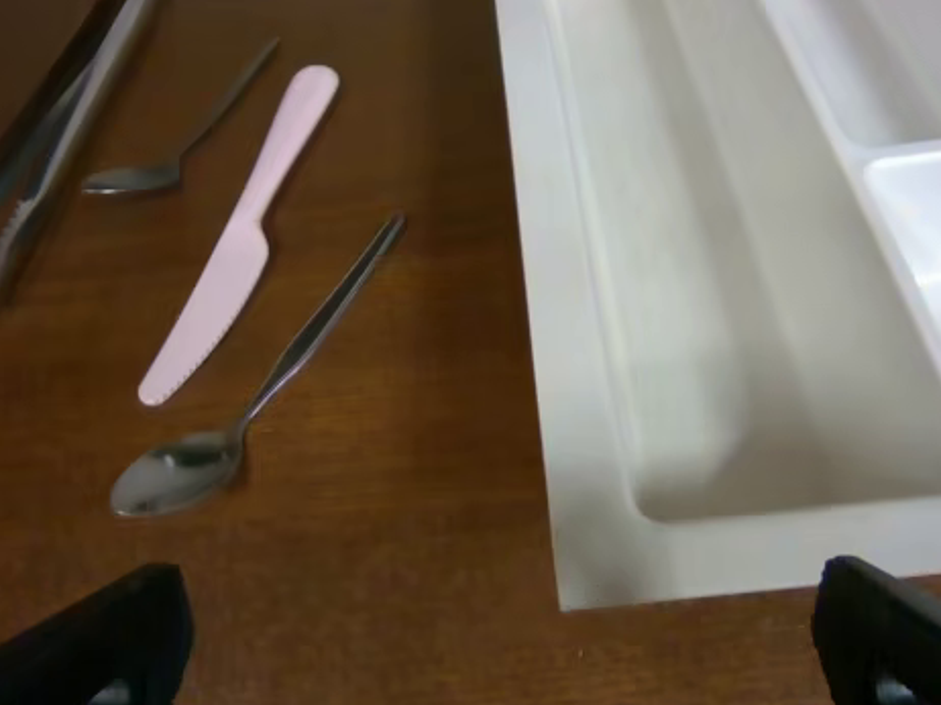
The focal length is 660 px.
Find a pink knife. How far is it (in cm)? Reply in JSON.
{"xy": [241, 255], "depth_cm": 25.6}
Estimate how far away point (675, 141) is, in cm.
26.1
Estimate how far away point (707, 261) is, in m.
0.229
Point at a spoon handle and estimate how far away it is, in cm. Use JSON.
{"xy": [312, 333], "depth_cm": 23.5}
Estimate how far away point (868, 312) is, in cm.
17.8
